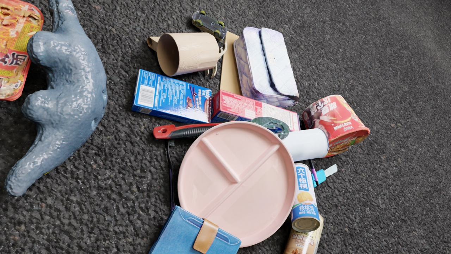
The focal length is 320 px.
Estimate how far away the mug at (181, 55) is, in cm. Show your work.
Opposite edges: (150, 47), (225, 50)
True size ~ 15.8 cm
Size in pixels = sqrt((225 - 150)**2 + (50 - 47)**2) = 75 px
Distance = focal length * true size / size in pixels = 320 * 15.8 / 75 = 67.4 cm
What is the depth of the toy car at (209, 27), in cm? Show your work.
Opposite edges: (192, 15), (225, 34)
True size ~ 9.3 cm
Size in pixels = sqrt((225 - 192)**2 + (34 - 15)**2) = 38 px
Distance = focal length * true size / size in pixels = 320 * 9.3 / 38 = 78.3 cm
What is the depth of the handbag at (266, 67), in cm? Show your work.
Opposite edges: (252, 27), (272, 105)
True size ~ 19.3 cm
Size in pixels = sqrt((272 - 252)**2 + (105 - 27)**2) = 81 px
Distance = focal length * true size / size in pixels = 320 * 19.3 / 81 = 76.2 cm
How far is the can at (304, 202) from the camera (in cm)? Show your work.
Opposite edges: (305, 165), (305, 232)
True size ~ 13.6 cm
Size in pixels = 232 - 165 = 67 px
Distance = focal length * true size / size in pixels = 320 * 13.6 / 67 = 65.0 cm
